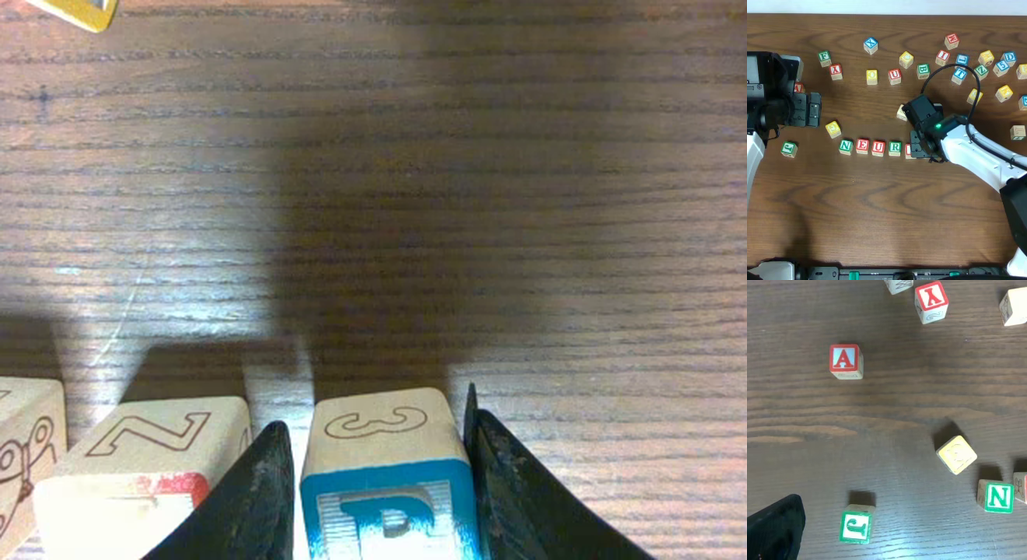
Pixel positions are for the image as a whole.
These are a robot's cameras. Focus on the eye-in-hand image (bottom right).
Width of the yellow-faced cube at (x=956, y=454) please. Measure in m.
0.032 metres
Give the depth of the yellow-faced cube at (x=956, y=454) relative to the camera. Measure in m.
0.260 metres
